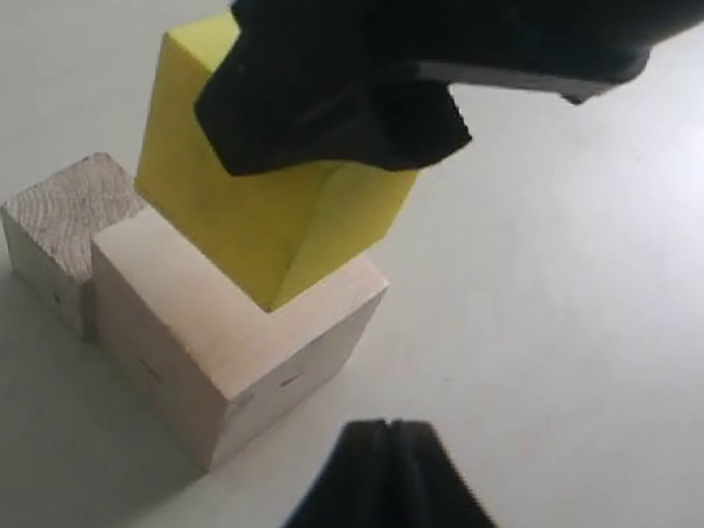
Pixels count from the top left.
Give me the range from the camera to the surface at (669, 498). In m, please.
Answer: 0.372
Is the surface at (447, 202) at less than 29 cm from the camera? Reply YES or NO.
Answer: NO
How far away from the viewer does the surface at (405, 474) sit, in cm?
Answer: 9.7
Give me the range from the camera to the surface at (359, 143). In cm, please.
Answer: 15.5
